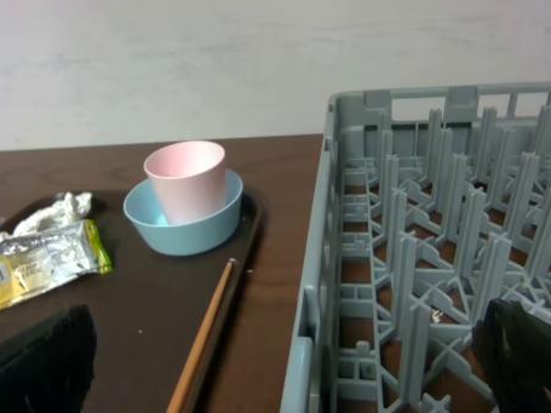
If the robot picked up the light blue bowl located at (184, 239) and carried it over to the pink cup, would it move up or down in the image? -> up
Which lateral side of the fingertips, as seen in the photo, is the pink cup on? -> left
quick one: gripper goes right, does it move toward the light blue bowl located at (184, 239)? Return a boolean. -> false
